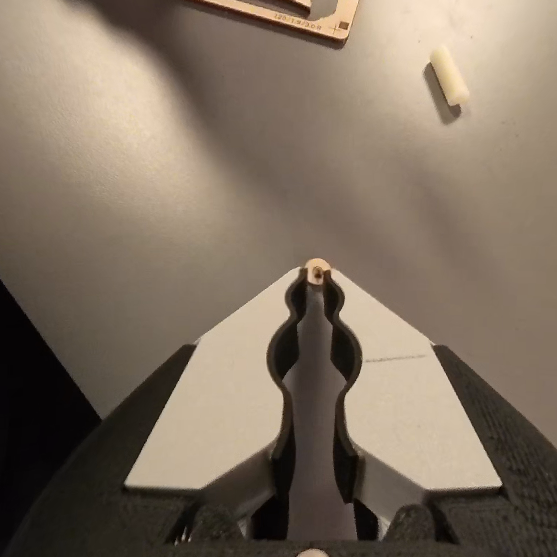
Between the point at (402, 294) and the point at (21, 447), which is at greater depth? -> point at (21, 447)
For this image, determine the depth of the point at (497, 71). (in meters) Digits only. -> 0.186
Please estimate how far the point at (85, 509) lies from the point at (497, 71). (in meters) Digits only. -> 0.231
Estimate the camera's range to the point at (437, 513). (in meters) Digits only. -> 0.056
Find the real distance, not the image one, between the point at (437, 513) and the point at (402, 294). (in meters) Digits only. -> 0.110
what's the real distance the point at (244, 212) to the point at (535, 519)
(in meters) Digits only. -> 0.144
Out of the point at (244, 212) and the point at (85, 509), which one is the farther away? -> point at (244, 212)
